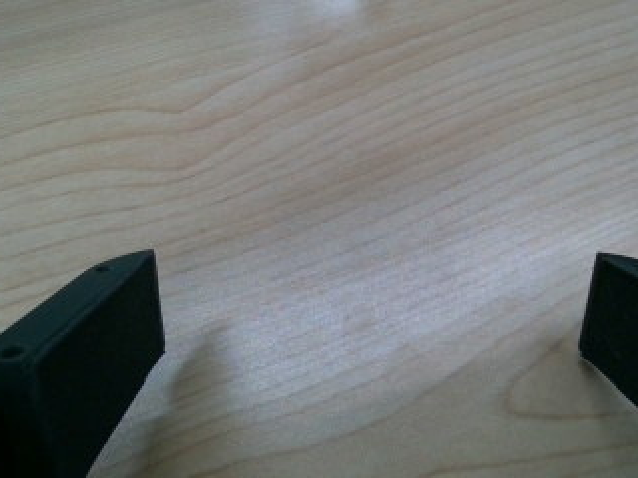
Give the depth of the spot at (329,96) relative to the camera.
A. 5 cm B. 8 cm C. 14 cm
C

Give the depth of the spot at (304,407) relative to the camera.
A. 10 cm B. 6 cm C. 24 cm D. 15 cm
A

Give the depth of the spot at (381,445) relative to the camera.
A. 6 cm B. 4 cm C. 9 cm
C

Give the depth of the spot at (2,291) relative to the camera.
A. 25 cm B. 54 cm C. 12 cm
C

